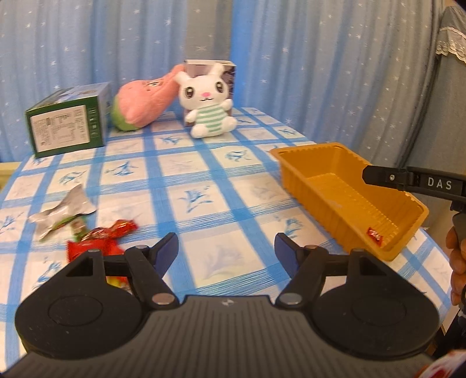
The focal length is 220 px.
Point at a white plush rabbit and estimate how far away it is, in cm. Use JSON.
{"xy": [203, 95], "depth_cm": 48.0}
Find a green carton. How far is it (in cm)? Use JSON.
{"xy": [68, 121], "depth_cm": 38.4}
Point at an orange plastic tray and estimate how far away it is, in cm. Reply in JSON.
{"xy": [322, 176], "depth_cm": 44.6}
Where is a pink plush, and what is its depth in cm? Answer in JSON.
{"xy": [139, 101], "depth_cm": 48.5}
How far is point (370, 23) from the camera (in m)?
0.638
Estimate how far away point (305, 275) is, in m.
0.072
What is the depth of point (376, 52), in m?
0.711
